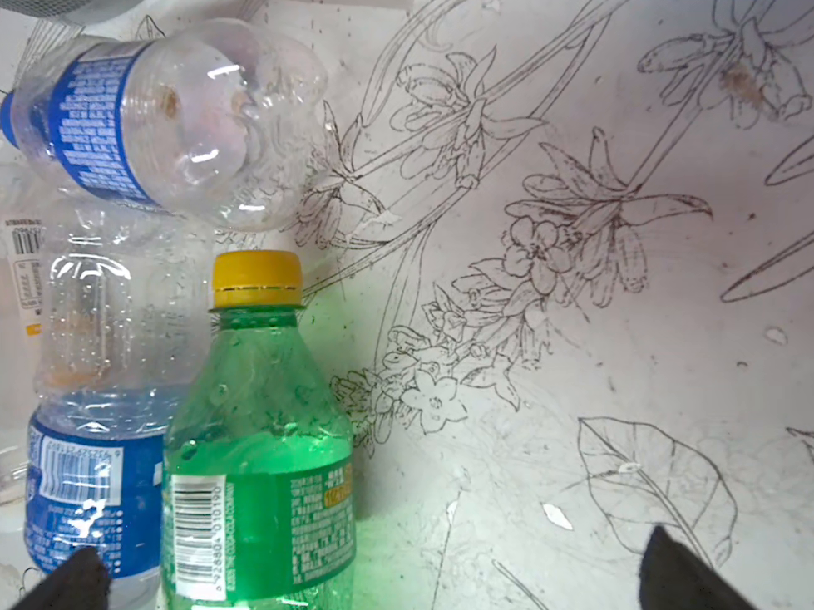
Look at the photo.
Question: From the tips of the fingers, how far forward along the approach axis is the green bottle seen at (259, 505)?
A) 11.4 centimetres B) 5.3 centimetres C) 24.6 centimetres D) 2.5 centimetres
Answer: B)

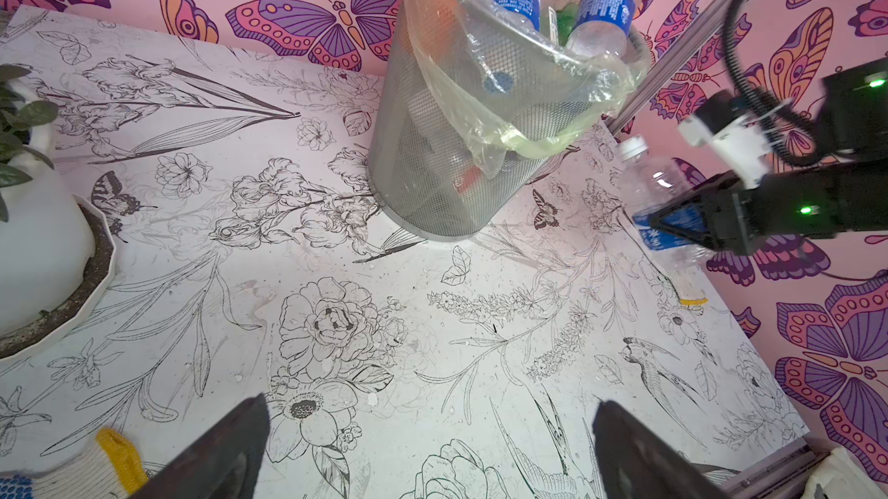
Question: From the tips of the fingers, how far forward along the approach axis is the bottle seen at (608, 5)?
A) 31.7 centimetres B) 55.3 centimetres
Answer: A)

